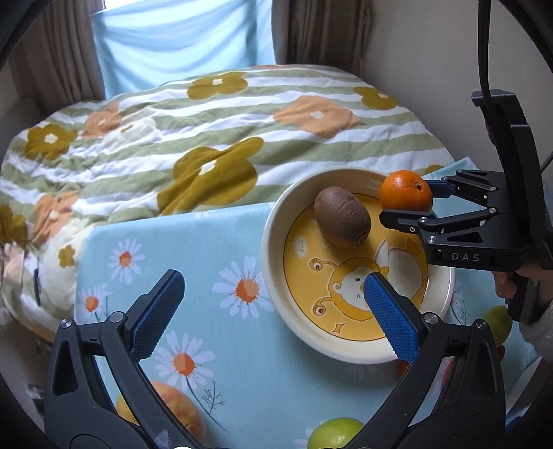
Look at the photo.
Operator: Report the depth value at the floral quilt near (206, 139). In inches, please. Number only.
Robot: 23.1
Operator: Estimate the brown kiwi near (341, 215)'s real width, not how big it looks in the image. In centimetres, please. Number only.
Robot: 5.5
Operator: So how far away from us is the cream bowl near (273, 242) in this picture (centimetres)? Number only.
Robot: 18.3
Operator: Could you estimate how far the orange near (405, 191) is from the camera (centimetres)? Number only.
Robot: 16.4
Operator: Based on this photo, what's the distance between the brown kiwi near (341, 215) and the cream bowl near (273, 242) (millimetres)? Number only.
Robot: 65
